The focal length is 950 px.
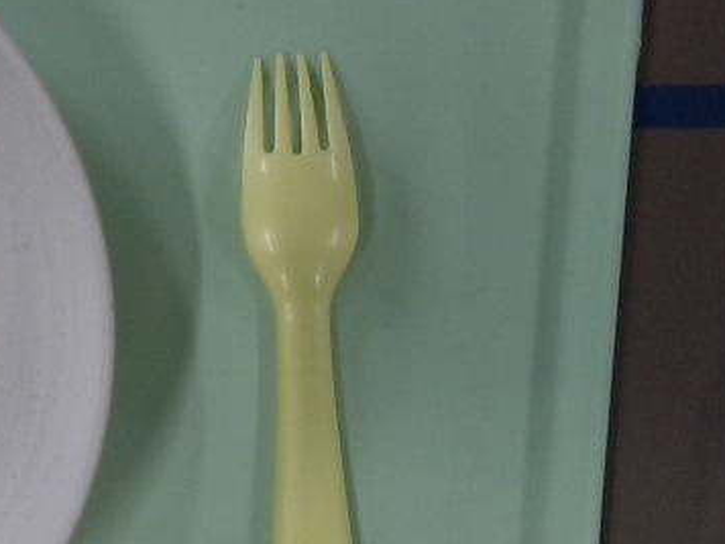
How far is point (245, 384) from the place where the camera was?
0.768 ft

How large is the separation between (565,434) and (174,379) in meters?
0.098

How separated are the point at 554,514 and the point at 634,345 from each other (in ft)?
0.153

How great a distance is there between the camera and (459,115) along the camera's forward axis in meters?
0.233

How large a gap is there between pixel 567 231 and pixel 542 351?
0.099 feet

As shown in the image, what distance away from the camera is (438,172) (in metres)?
0.234

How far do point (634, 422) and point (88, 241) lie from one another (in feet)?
0.466

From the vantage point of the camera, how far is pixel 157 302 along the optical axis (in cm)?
23.2

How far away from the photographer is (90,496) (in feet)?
0.766

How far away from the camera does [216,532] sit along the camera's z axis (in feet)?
0.774

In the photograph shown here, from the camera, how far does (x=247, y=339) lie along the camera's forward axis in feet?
0.767

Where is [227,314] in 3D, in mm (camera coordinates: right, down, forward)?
(-34, 11, 233)

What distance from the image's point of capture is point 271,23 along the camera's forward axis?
23.0cm

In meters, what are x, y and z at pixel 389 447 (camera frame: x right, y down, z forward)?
(0.007, 0.044, 0.237)

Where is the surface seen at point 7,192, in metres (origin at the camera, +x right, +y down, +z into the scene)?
(-0.087, -0.019, 0.226)

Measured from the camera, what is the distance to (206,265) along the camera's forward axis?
23.2 cm

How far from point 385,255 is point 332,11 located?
2.39 inches

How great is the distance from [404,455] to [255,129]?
0.290ft
